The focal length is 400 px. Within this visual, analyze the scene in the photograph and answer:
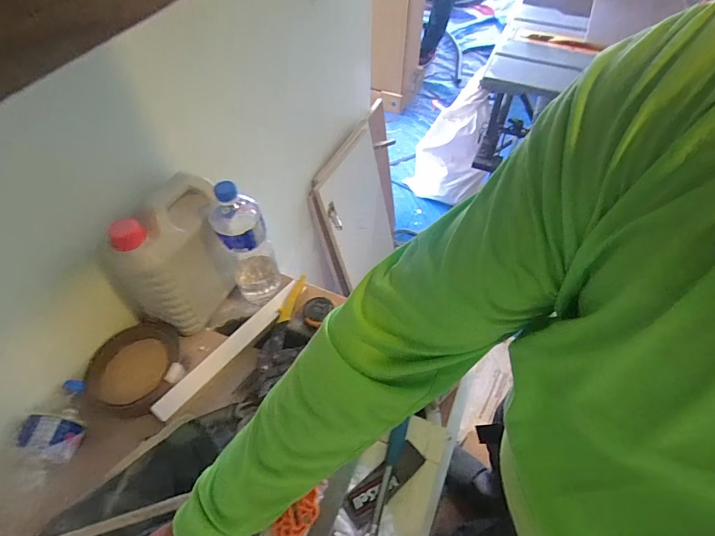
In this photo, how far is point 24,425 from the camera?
0.550 meters

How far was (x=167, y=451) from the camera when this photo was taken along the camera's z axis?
50.3cm

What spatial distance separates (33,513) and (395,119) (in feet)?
7.814

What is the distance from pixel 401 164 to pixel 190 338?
1862mm

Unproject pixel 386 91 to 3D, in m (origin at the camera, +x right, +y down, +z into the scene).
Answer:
(0.188, -1.166, 2.631)

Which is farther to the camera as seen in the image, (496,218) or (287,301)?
(287,301)

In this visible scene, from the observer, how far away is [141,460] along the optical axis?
1.610 feet

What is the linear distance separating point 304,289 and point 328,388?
0.437 meters

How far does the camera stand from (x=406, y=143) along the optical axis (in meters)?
2.310

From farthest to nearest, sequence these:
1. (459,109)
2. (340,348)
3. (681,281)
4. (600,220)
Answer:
(459,109), (340,348), (600,220), (681,281)

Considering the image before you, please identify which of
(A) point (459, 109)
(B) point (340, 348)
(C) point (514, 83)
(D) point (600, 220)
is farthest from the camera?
(A) point (459, 109)

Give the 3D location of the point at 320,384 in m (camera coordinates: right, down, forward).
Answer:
(-0.031, 0.096, 0.329)

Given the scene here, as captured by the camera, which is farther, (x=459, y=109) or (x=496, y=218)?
(x=459, y=109)

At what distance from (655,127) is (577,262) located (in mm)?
75

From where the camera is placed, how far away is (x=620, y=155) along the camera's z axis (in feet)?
0.636

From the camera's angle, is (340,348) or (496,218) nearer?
(496,218)

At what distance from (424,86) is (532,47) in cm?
132.0

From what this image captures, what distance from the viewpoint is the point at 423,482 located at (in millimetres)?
574

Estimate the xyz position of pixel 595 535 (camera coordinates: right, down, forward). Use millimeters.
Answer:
(150, 169, 252)

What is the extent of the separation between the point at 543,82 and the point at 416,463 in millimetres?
1256

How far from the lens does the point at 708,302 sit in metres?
0.164

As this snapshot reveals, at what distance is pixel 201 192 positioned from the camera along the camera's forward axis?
628 mm

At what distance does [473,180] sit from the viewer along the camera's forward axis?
1.854 meters
